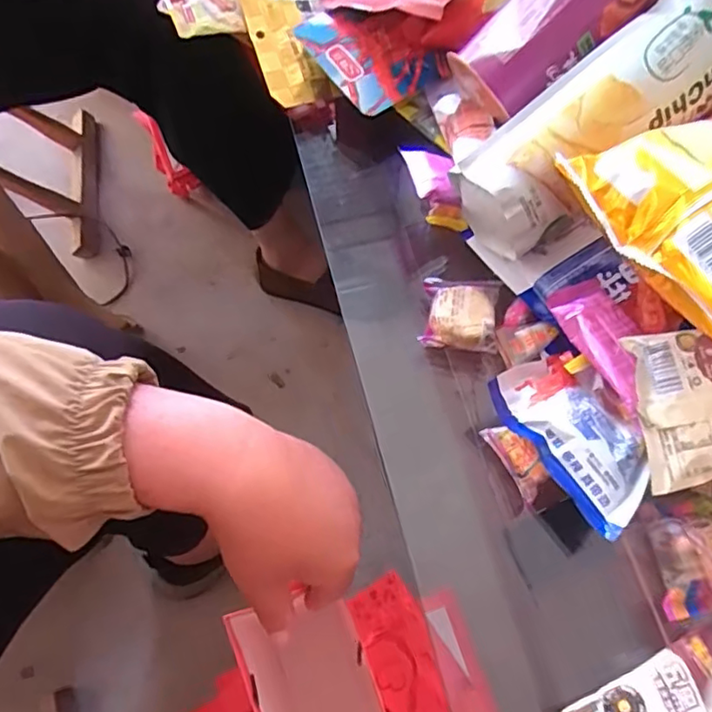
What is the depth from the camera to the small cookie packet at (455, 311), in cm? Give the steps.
Opposite edges: (419, 338), (496, 338)
Physical size across the line of sight ≈ 5.2 cm
Size in the image = 496 - 419 = 77 px
Focal length ≈ 590 px
Depth = focal length * physical size / size in the image = 590 * 5.2 / 77 = 39.8 cm
